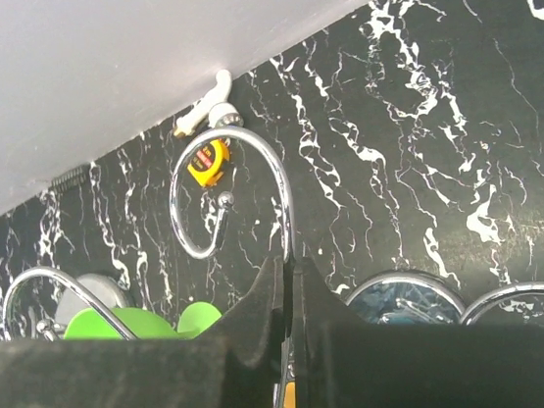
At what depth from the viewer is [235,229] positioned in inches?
21.30

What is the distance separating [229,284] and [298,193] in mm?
144

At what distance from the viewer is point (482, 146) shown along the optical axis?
418mm

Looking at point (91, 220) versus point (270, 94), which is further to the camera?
point (91, 220)

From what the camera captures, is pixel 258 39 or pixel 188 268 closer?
pixel 258 39

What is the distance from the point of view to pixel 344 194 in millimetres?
480

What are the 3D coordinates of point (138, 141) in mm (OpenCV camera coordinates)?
(-196, -92, 641)

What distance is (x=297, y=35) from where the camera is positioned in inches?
20.96

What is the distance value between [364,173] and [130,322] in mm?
289

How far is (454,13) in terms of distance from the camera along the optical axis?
1.475 ft

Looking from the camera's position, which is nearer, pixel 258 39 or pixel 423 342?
pixel 423 342

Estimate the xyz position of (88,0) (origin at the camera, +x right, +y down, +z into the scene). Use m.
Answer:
(-0.173, -0.193, 0.414)

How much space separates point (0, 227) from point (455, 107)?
0.760 metres

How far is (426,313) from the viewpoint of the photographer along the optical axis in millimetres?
412

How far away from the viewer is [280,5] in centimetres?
48.6

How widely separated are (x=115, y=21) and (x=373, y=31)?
11.15 inches

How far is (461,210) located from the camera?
419mm

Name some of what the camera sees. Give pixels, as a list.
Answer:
- thin rack wire [280, 181]
